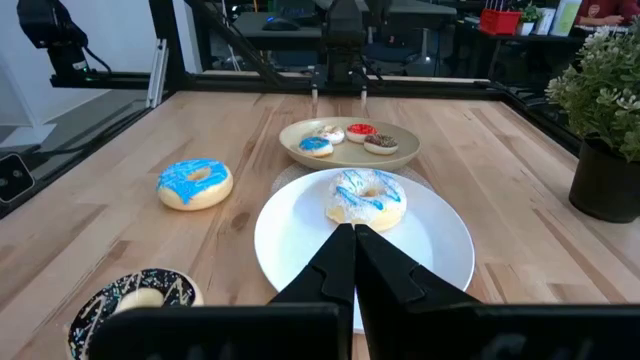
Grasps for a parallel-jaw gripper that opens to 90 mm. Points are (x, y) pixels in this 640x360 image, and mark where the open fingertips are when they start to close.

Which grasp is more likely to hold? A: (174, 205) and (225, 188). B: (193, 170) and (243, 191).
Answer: B

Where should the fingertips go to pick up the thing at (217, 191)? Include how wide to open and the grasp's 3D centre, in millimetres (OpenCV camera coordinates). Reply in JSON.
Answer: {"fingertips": [[155, 199], [236, 183]], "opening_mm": 90, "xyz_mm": [-150, 11, 379]}

